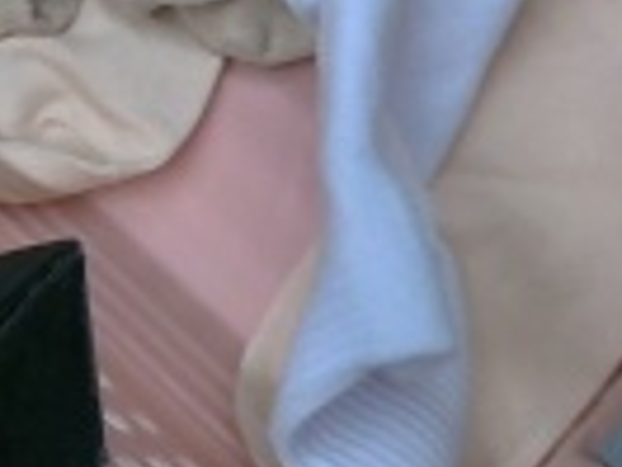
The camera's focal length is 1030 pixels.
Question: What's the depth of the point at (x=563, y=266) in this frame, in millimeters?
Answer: 244 mm

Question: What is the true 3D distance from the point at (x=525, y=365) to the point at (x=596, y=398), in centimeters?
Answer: 1.8 cm

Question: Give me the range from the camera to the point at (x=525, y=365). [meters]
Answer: 0.239 m

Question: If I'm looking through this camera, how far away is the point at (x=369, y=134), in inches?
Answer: 8.2 in

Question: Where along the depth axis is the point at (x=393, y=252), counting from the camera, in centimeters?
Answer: 19.7 cm

